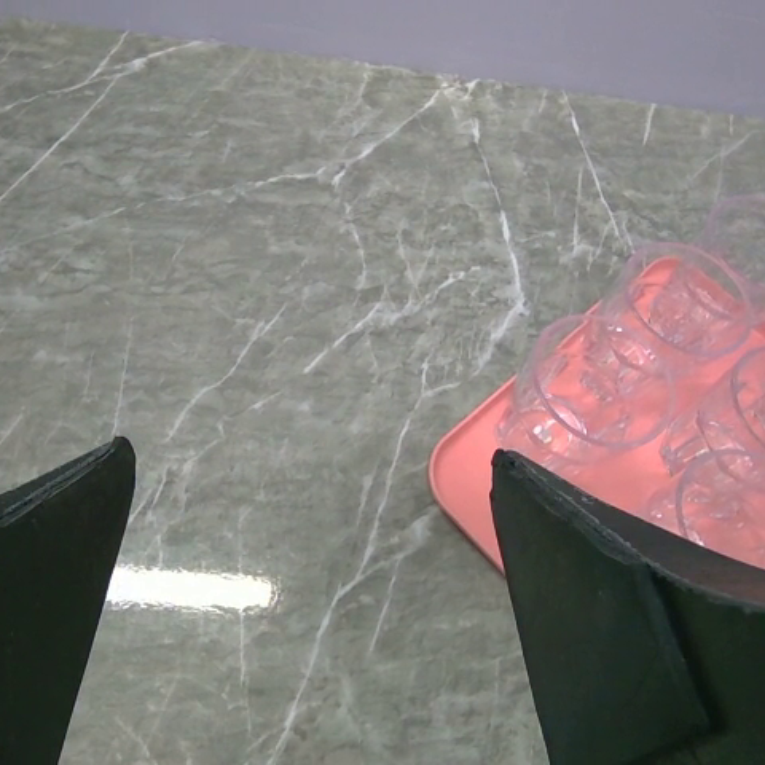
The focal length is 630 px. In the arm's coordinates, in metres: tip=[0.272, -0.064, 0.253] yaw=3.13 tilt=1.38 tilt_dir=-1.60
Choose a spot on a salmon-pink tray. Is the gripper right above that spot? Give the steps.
Salmon-pink tray: at (630, 477)
Spot straight below the gripper: (272, 614)
Error right in the picture: about 0.235 m
Error up in the picture: about 0.096 m
Picture right, in the arm's axes = (cos(yaw), sin(yaw)) = (cos(3.13), sin(3.13)) = (-1.000, 0.012)
Picture up, in the arm's axes = (-sin(yaw), cos(yaw)) = (-0.012, -1.000)
Move = error right * picture right + error up * picture up = 0.235 * (-1.000, 0.012) + 0.096 * (-0.012, -1.000) = (-0.236, -0.093) m
New position = tip + move = (0.272, -0.064) + (-0.236, -0.093) = (0.036, -0.157) m
Length of the move = sqrt((-0.236)^2 + (-0.093)^2) = 0.254 m
Lined up (within 0.02 m)? 0.254 >= 0.02, so no
